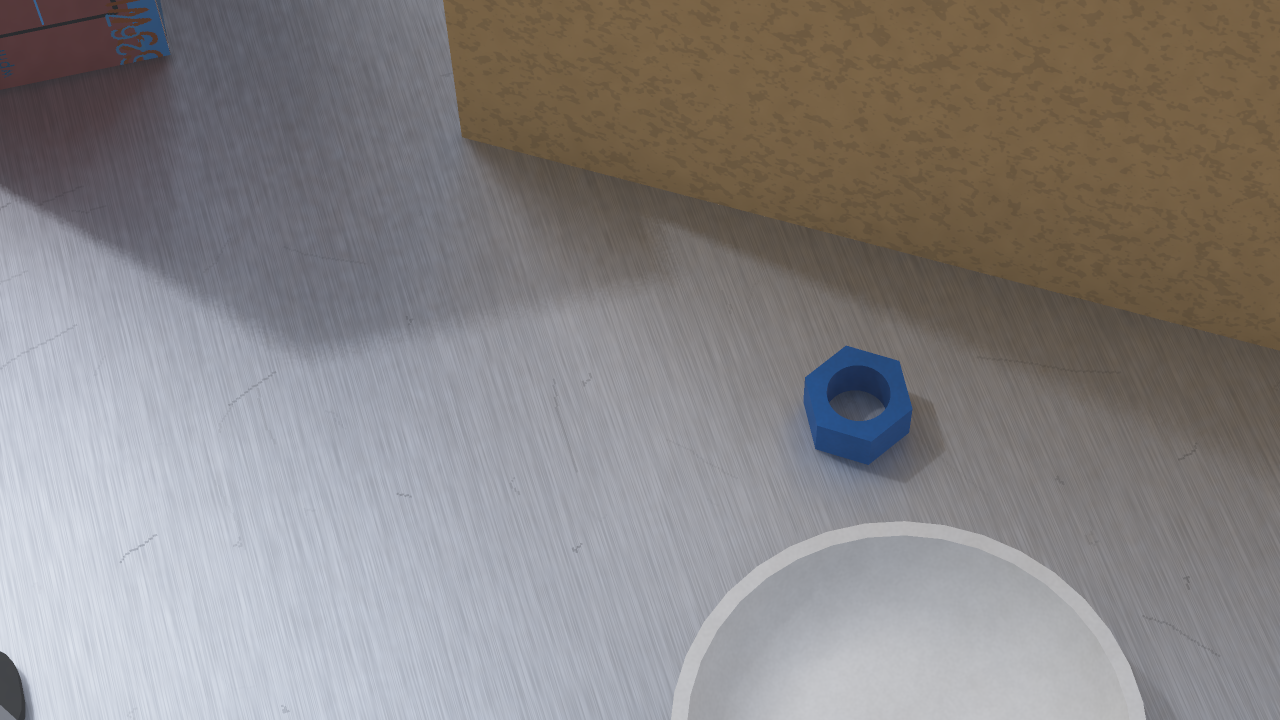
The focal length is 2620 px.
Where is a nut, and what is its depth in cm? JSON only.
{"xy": [867, 379], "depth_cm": 52.6}
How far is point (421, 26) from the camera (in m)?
0.579
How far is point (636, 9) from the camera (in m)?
0.504
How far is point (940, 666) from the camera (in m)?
0.496
